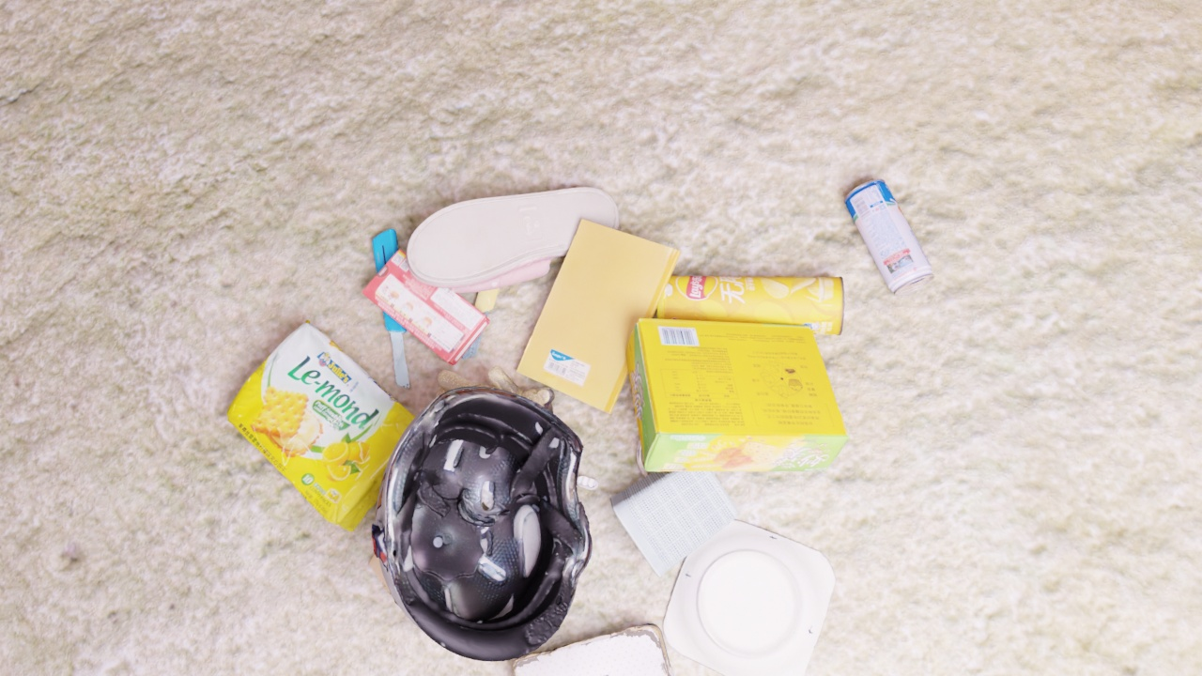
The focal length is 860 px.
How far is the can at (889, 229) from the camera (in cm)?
101.7
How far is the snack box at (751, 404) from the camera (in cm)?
92.9
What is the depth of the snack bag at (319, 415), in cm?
105.8
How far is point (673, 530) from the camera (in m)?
0.90
